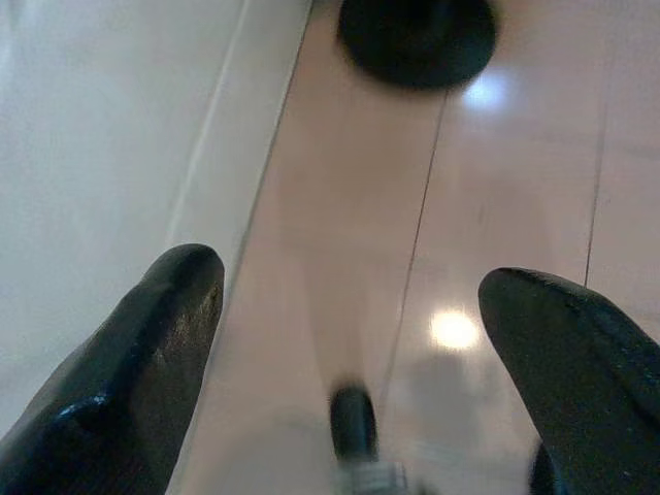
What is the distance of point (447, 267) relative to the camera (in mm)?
672

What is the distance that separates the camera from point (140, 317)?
68 mm

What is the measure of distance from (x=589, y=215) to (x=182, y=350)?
75.0 cm

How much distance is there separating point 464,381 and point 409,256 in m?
0.208

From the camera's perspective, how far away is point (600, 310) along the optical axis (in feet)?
0.231

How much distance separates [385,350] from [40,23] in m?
0.559

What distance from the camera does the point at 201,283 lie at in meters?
0.086

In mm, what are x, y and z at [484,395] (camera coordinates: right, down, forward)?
(227, 225, 630)

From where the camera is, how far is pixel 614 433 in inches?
2.44

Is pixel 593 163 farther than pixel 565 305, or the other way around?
pixel 593 163

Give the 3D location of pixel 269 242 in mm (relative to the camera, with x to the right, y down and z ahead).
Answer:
(-107, -6, 698)

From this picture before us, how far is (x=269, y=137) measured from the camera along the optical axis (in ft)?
2.353

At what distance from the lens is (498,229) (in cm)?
68.0

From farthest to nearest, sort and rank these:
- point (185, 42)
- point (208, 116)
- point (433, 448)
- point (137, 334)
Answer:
1. point (433, 448)
2. point (208, 116)
3. point (185, 42)
4. point (137, 334)

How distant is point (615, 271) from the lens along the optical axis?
2.157 ft

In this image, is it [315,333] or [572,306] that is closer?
[572,306]

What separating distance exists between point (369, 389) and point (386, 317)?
0.371 feet

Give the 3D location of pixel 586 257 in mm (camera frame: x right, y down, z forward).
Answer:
(402, 18, 664)

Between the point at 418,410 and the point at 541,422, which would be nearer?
the point at 541,422

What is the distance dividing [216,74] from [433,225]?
15.80 inches

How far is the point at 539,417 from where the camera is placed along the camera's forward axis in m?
0.082

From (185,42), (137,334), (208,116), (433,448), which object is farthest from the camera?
(433,448)

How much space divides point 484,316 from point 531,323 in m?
0.023
